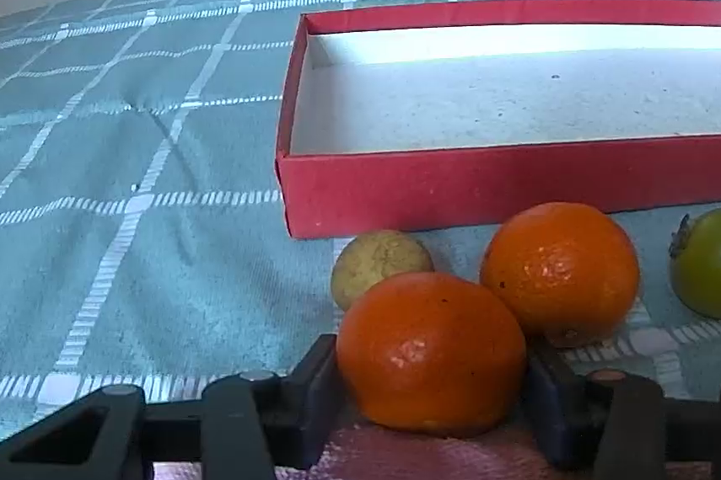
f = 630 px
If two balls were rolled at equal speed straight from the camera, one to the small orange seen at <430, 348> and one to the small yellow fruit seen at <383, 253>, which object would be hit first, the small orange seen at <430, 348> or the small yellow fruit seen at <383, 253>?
The small orange.

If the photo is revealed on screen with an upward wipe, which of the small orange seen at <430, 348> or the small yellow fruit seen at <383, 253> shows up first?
The small orange.

